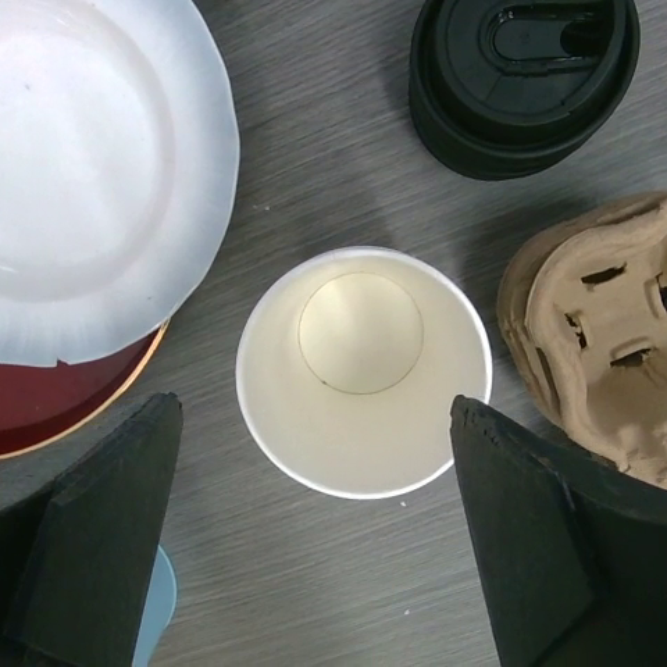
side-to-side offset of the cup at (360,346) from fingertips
Right: 2.1 cm.
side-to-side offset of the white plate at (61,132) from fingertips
Left: 13.1 cm.
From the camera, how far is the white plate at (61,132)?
Roughly 27.8 cm.
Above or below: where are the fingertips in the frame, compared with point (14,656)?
Above.
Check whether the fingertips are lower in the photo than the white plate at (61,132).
Yes.
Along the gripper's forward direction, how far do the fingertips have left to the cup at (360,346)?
Roughly 9.2 cm.
